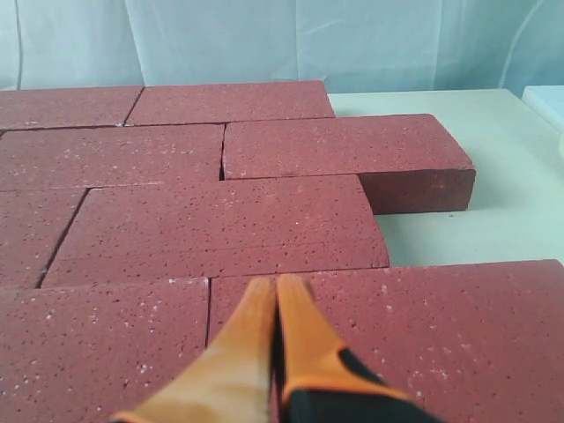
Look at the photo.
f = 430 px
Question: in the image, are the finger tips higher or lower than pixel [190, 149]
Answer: lower

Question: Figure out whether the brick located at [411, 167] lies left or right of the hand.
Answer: right

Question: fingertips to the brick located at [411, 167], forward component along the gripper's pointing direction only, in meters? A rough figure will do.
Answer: 0.28

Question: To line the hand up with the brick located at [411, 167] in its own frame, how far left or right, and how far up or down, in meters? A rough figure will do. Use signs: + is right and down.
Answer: (0.12, 0.05)

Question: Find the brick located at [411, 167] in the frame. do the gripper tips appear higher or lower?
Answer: lower

